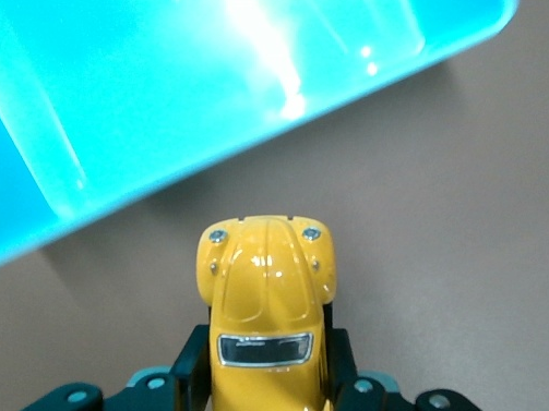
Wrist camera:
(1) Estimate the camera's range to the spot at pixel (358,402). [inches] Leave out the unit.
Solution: 4.3
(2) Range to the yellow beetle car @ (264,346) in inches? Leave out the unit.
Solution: 5.2
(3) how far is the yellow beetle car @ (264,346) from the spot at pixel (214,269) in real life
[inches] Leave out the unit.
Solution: 1.2
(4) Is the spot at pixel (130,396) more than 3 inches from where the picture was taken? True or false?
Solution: true
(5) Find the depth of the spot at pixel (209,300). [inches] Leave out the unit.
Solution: 5.6
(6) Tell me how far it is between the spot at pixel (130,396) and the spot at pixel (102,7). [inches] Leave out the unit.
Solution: 10.8
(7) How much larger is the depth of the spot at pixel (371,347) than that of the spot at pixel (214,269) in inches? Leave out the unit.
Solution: 7.7
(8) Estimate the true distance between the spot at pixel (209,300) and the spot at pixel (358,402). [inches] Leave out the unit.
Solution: 2.3
